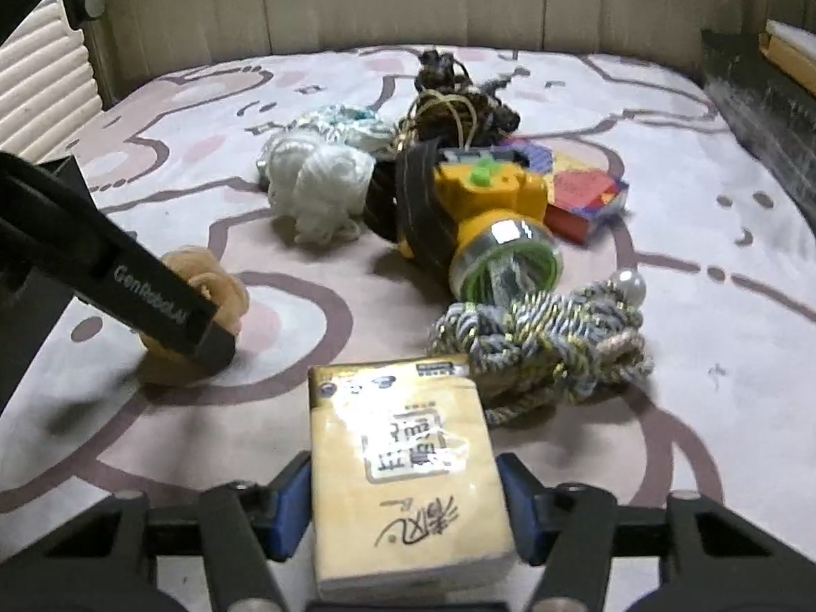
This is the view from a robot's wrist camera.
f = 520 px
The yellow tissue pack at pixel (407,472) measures 1.8 inches across.
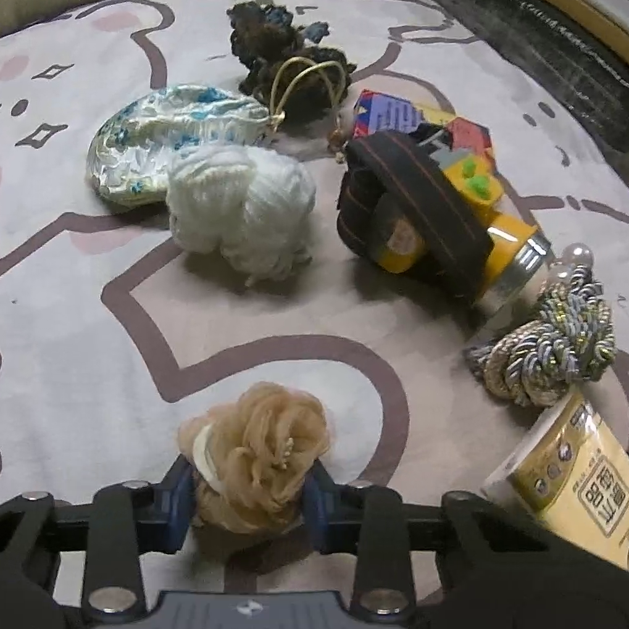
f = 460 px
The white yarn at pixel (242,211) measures 2.4 inches across.
